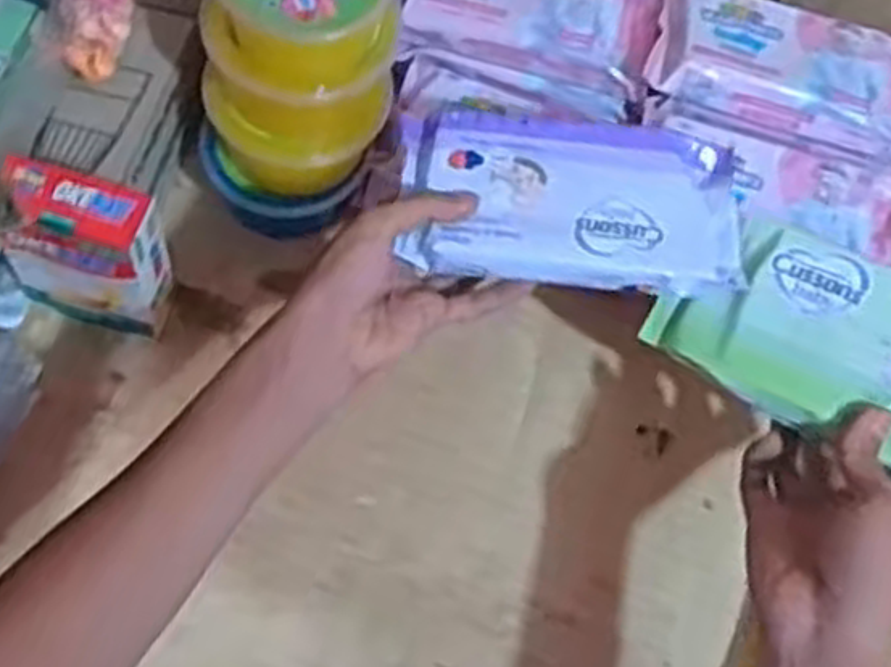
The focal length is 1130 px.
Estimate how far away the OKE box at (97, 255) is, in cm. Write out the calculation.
Opposite edges: (8, 157), (150, 331)
Real span ~ 13.9 cm
Apparent span = sqrt((150 - 8)**2 + (331 - 157)**2) = 225 px
Distance from the camera = focal length * real span / apparent span = 1130 * 13.9 / 225 = 69.8 cm
